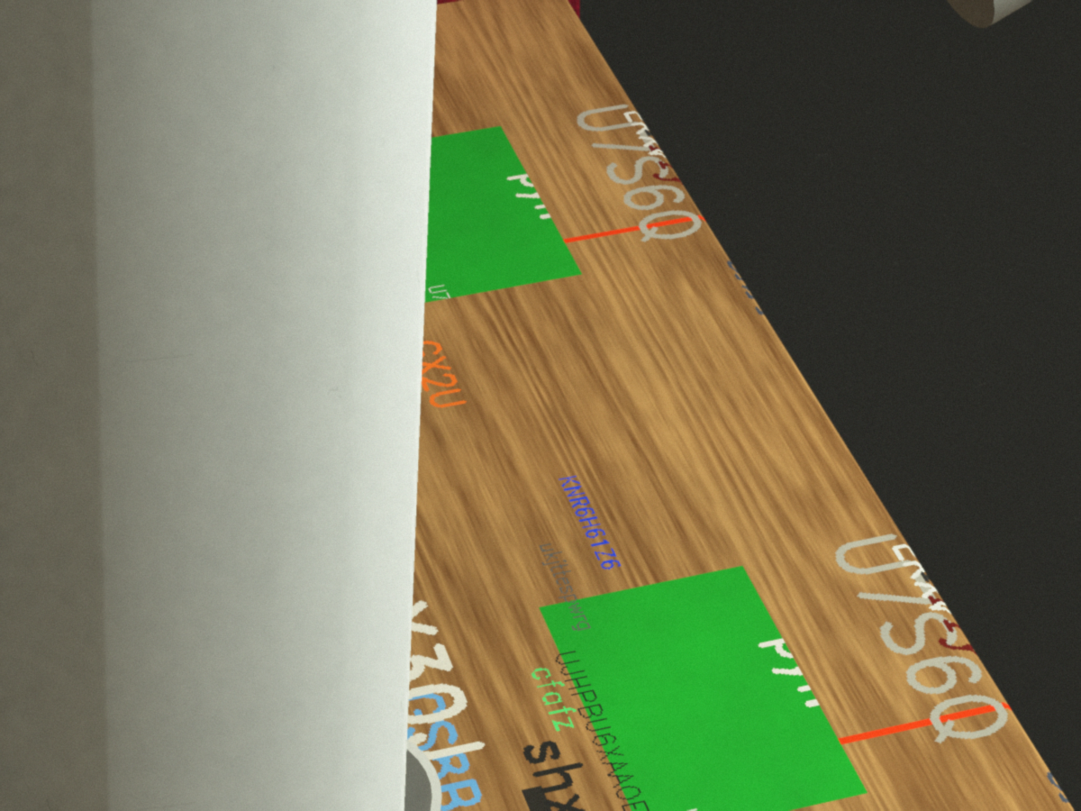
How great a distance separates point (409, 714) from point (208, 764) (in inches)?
25.39

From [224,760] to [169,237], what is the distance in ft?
0.278

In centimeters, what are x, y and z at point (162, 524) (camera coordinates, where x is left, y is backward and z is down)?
(5.1, -41.0, 1.6)

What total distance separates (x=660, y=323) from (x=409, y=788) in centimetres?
37.0

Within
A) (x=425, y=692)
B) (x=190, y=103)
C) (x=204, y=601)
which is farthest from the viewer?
(x=425, y=692)

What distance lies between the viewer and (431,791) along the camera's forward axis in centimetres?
92.2

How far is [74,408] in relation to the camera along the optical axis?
40.0 cm

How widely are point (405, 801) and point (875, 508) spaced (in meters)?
0.290

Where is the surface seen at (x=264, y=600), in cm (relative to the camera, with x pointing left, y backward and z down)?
(3.9, -42.1, 2.7)

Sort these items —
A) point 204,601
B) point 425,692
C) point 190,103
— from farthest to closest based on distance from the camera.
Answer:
point 425,692
point 204,601
point 190,103

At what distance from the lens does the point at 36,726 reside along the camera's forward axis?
1.404 feet

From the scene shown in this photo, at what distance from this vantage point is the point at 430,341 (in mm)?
1258

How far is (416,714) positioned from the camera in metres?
1.074

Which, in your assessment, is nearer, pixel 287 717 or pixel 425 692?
pixel 287 717

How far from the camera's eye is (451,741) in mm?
1062

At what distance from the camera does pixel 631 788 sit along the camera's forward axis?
1.042 metres

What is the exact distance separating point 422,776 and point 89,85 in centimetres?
57.8

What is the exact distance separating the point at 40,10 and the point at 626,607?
763 mm

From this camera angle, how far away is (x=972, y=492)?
8.788 ft

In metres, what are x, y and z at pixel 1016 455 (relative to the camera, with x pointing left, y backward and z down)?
(-0.430, -2.721, 0.045)

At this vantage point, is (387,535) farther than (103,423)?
Yes

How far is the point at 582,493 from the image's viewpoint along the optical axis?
1174 mm

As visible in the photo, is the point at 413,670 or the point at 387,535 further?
the point at 413,670
